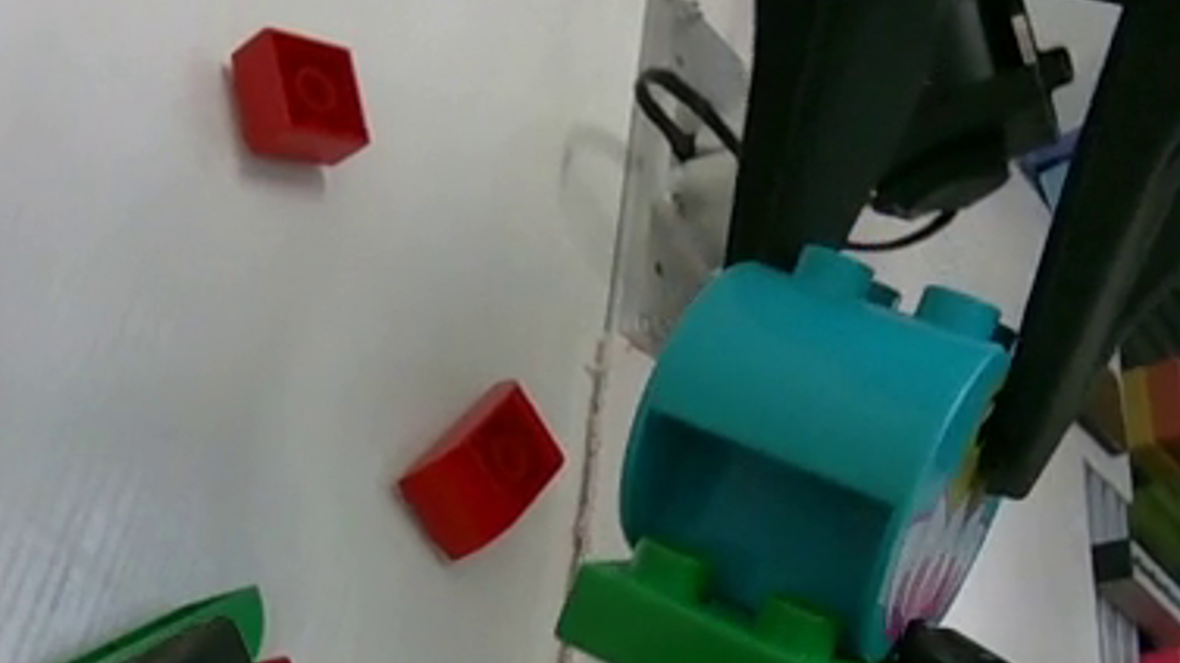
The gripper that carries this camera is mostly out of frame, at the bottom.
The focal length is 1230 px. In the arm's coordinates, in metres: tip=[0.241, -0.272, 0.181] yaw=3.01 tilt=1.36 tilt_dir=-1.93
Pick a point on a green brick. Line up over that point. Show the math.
Green brick: at (724, 645)
Where the gripper would land: (566, 657)
Error right in the picture ≈ -0.002 m
Error up in the picture ≈ -0.004 m
Picture right, in the arm's axes = (cos(yaw), sin(yaw)) = (cos(3.01), sin(3.01)) = (-0.991, 0.131)
Picture up, in the arm's axes = (-sin(yaw), cos(yaw)) = (-0.131, -0.991)
Move = error right × picture right + error up × picture up = -0.002 × (-0.991, 0.131) + (-0.004) × (-0.131, -0.991) = (0.003, 0.004) m
Goal = tip + move = (0.241, -0.272) + (0.003, 0.004) = (0.244, -0.268) m
Distance to move = √(0.003² + 0.004²) = 0.005 m
Lined up before moving (within 0.02 m)? 0.005 < 0.02, so yes
